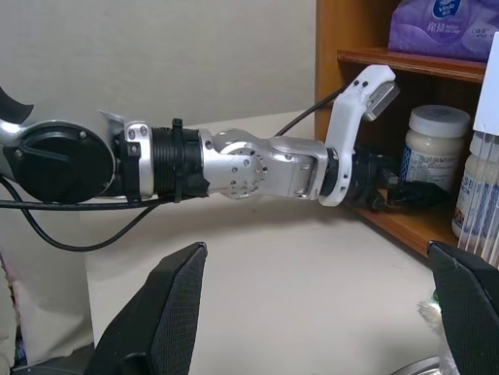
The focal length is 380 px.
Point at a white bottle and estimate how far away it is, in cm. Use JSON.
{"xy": [439, 126], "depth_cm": 31.4}
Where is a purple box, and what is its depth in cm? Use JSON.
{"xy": [439, 28], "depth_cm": 29.1}
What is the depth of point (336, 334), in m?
0.260
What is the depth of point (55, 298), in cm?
97.0
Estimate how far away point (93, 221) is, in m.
0.394
